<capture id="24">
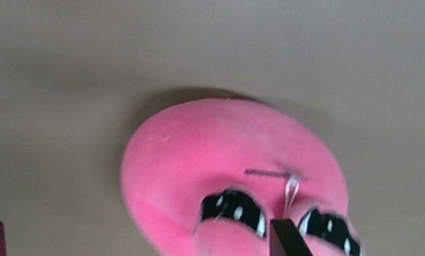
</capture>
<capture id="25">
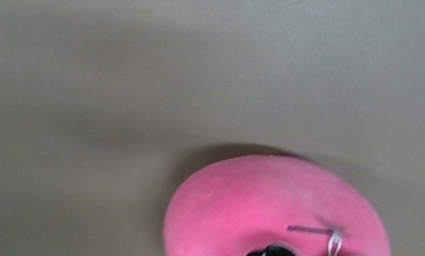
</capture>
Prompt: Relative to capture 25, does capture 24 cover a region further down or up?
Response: down

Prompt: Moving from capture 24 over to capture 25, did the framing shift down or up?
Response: up

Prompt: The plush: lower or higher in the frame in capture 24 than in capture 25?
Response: higher

